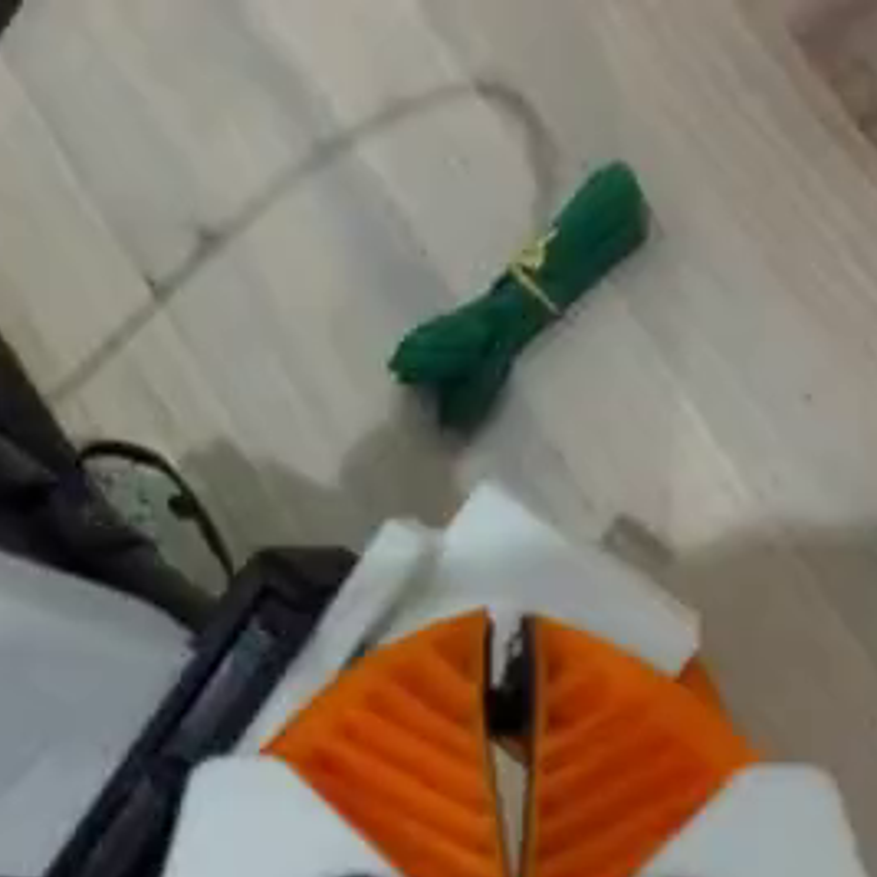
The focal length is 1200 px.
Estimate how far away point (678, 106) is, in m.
0.394
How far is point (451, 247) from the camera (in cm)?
41.2
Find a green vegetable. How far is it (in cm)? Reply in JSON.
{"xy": [520, 290], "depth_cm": 38.9}
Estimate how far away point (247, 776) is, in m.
0.138
